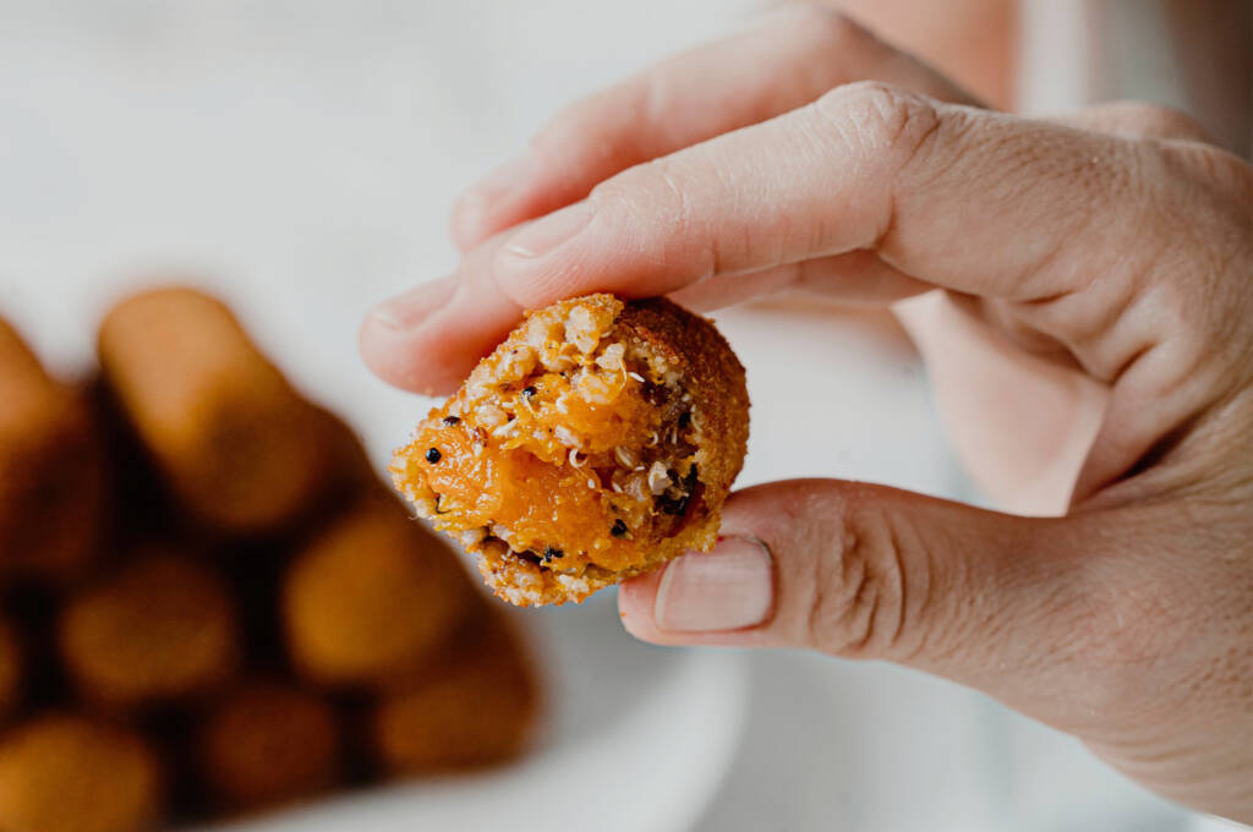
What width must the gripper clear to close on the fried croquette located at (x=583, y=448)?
4.2 centimetres
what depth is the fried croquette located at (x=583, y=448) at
20.0 centimetres
